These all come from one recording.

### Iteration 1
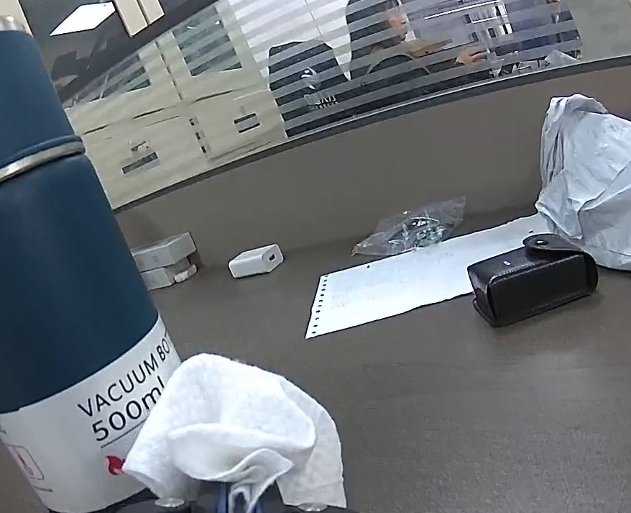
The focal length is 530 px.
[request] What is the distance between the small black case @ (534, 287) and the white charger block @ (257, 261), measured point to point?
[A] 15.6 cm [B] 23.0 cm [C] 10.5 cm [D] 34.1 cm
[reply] D

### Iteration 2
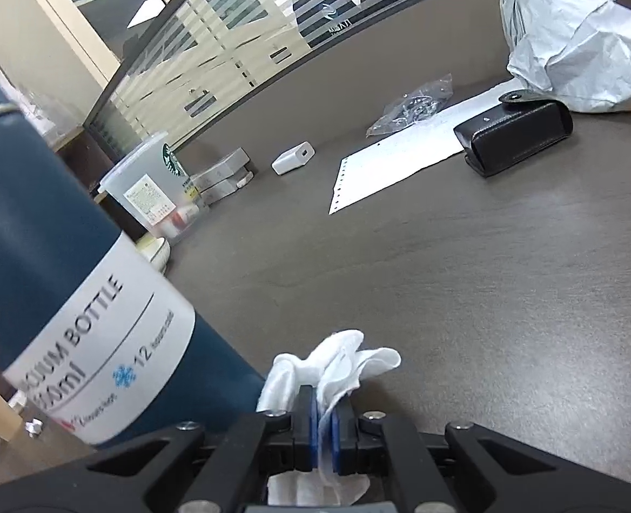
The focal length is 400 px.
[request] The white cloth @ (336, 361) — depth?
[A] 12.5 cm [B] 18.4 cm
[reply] A
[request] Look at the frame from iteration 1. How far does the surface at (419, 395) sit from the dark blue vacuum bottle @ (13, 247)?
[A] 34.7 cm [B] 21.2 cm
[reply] B
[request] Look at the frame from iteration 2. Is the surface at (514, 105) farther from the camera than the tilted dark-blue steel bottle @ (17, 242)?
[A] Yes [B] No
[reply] A

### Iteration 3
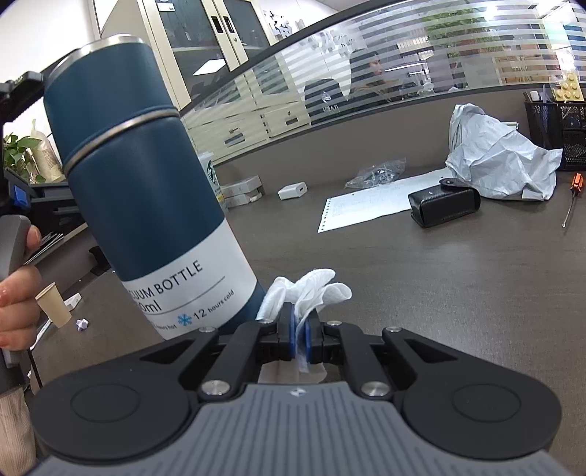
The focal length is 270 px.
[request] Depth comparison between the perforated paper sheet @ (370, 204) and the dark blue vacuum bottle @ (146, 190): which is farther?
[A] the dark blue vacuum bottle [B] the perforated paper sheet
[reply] B
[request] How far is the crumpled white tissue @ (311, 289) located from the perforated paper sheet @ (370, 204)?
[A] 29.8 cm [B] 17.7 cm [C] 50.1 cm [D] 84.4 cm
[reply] A
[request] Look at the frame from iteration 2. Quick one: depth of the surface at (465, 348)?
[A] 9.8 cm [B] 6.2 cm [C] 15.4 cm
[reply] C
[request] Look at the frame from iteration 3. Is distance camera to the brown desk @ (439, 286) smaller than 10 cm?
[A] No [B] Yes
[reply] A

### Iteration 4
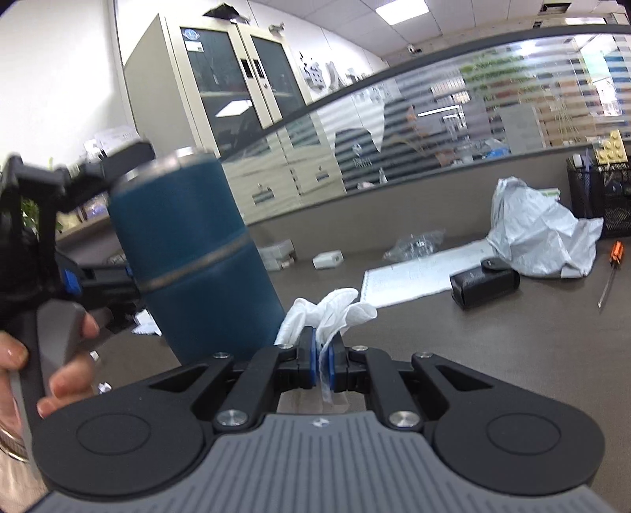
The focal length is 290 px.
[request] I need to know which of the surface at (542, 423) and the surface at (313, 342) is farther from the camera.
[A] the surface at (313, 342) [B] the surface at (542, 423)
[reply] A
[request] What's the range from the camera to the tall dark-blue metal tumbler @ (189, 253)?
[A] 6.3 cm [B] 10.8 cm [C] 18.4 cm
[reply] B
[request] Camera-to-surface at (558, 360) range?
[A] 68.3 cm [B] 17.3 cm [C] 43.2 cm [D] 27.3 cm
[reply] B
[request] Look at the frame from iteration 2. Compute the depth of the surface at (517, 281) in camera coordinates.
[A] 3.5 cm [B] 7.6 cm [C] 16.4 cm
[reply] C
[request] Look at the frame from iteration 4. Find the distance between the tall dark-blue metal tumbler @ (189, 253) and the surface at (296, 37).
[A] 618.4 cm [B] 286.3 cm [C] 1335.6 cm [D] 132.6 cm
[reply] B
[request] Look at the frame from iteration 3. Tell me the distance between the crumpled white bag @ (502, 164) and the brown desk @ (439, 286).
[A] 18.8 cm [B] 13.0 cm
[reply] A
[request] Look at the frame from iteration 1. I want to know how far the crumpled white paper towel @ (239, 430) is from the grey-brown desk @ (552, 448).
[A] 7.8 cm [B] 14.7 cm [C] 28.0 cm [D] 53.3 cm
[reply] B
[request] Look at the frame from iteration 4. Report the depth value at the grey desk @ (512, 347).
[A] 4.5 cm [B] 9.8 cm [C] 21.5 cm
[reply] C
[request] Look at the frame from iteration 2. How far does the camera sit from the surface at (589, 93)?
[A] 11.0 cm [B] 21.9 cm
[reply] B
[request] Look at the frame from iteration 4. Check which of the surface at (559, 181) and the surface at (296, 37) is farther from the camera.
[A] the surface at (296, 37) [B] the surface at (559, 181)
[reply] A
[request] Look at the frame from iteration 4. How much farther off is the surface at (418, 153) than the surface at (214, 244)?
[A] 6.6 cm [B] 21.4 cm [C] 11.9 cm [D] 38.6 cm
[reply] D
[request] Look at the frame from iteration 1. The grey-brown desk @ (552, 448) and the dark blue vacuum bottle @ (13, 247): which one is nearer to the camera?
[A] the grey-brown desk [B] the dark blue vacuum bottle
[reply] B
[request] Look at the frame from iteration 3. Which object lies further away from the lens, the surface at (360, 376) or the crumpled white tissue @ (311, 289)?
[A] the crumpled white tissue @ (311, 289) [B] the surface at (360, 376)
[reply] A
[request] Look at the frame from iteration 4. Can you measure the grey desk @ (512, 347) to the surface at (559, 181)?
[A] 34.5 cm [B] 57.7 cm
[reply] A
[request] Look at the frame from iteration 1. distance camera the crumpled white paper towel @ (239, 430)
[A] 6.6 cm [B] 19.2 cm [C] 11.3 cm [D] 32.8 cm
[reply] C
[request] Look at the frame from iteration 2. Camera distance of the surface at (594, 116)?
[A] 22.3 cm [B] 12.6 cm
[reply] A
